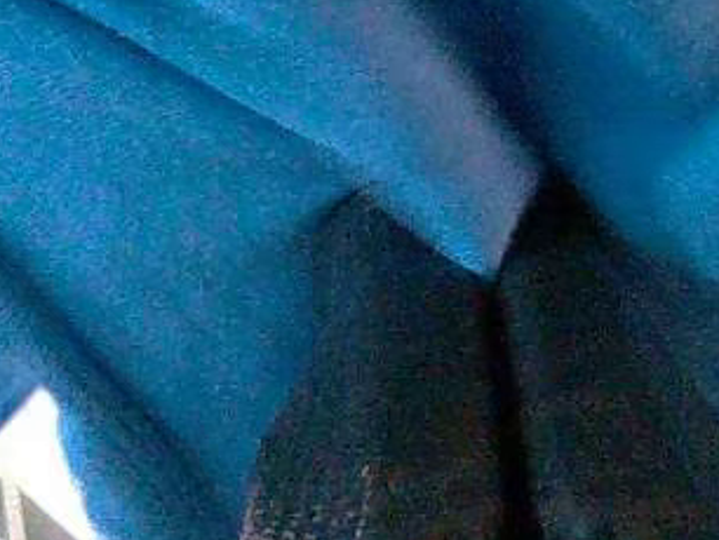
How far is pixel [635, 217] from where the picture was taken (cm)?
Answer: It's 8.0cm away.
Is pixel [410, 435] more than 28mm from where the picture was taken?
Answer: Yes
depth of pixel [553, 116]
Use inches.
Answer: About 3.0in.
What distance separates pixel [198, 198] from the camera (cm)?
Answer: About 8.6cm.
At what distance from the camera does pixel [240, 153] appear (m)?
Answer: It's roughly 0.082m from the lens.
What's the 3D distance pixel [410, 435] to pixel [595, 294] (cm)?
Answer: Just about 1.8cm.
